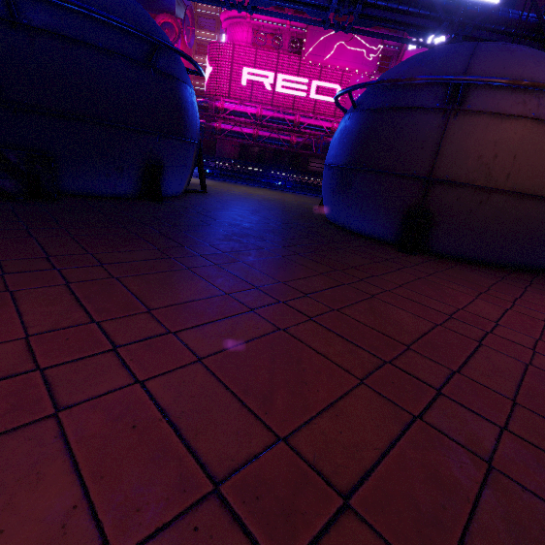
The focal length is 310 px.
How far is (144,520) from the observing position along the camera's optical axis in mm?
1324

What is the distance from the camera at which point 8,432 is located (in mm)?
1617

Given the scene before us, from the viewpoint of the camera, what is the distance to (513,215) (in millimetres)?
6594

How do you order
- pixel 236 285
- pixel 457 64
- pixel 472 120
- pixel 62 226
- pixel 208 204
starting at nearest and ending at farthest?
pixel 236 285
pixel 62 226
pixel 472 120
pixel 457 64
pixel 208 204

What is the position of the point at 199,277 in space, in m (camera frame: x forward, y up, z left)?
(3.87, -0.06, 0.90)

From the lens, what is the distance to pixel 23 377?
1.97 meters

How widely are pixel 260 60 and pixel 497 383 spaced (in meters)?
46.5

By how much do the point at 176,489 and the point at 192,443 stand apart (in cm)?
25

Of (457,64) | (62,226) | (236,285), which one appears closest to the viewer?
(236,285)

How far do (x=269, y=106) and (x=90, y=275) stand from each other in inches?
1731

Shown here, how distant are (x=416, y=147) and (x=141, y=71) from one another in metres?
6.73

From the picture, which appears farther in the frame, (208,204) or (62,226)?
(208,204)

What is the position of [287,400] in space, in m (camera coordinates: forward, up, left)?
(2.09, -0.85, -0.11)

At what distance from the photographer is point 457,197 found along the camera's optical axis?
6705mm

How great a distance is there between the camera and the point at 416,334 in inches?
130

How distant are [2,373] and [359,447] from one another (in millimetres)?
2197

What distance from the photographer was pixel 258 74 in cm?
3995

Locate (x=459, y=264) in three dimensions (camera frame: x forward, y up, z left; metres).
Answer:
(6.92, 0.20, -4.28)

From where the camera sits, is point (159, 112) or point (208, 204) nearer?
point (159, 112)

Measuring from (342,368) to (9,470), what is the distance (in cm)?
204

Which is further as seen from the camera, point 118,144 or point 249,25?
point 249,25

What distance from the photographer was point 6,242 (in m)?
4.01

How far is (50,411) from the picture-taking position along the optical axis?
1.76m
